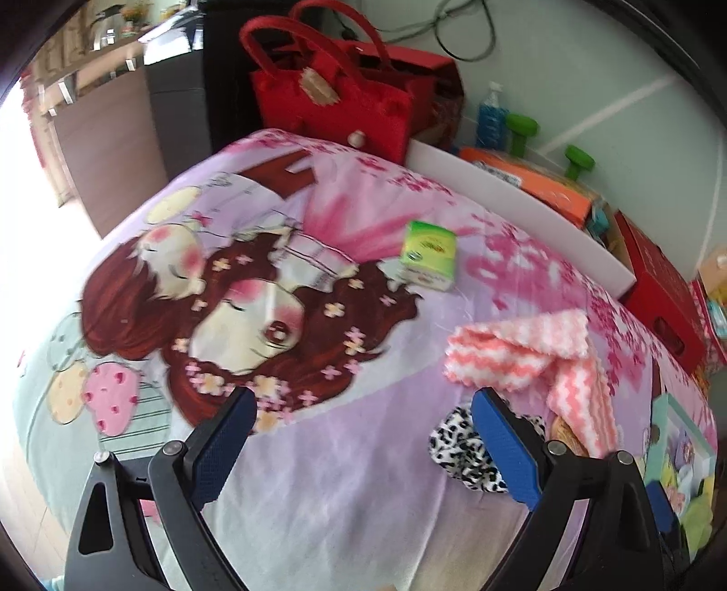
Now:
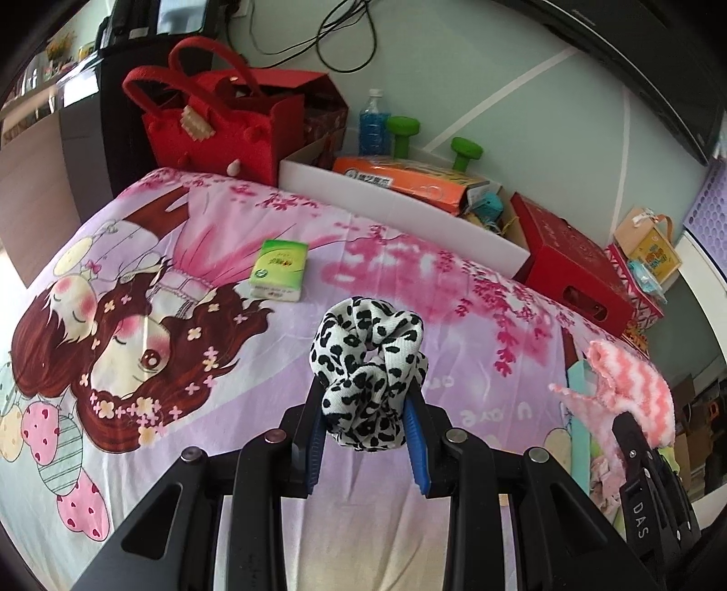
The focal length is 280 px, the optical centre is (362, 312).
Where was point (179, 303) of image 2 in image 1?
[314, 273]
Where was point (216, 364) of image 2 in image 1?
[362, 348]
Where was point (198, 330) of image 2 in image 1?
[339, 306]
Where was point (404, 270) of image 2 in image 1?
[537, 275]
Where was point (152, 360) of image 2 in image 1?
[280, 334]
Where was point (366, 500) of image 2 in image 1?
[494, 505]
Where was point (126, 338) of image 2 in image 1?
[244, 304]
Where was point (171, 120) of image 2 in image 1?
[288, 81]
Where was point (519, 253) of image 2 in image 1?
[626, 276]
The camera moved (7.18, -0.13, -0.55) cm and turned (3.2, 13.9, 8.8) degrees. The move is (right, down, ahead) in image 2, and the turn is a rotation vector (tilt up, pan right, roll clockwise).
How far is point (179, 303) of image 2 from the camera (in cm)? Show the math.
Match in image 1: (314, 273)
Lens distortion: too large to triangulate
Depth: about 21.9 cm
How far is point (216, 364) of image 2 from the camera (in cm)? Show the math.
Match in image 1: (362, 348)
Lens distortion: too large to triangulate
Depth: about 19.6 cm
